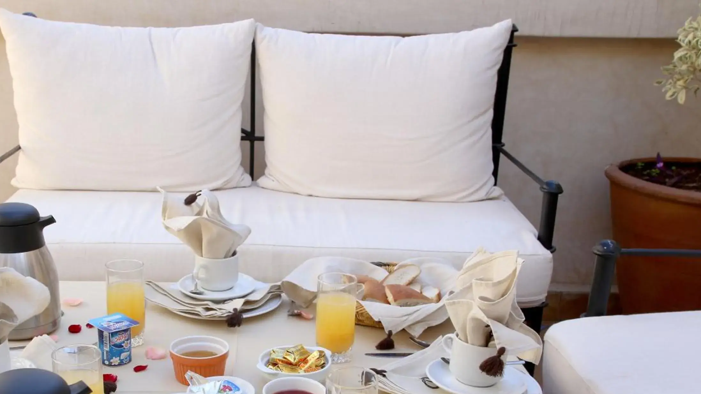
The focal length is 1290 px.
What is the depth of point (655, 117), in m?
3.71
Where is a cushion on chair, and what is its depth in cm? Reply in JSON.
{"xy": [287, 233], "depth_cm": 301.2}
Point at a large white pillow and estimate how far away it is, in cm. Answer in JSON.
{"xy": [128, 103], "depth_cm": 327.6}
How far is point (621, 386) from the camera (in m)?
2.10
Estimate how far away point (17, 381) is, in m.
1.44
